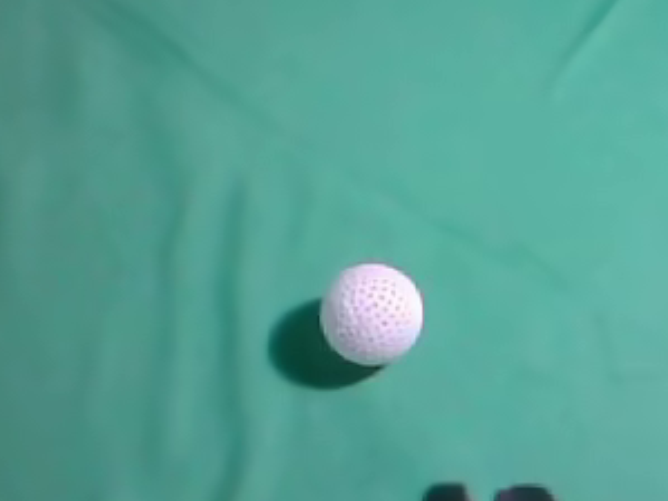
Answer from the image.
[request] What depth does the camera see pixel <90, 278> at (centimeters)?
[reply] 47.9 cm
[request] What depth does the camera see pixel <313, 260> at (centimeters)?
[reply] 47.5 cm
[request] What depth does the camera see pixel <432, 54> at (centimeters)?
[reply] 52.2 cm
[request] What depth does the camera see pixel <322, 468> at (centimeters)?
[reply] 43.0 cm
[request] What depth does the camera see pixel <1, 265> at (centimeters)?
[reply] 48.5 cm
